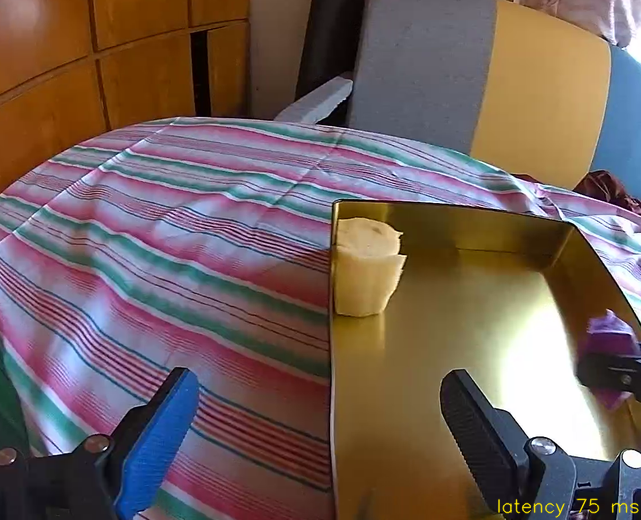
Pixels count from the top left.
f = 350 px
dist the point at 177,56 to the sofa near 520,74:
0.972 metres
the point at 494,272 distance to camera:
0.323 metres
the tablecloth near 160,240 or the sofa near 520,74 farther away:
The sofa
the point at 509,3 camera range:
0.683 metres
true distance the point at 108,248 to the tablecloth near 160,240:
0.057 metres
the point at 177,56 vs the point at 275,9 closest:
The point at 177,56
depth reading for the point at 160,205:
0.390 metres
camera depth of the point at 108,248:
0.317 metres
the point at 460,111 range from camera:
0.864 metres
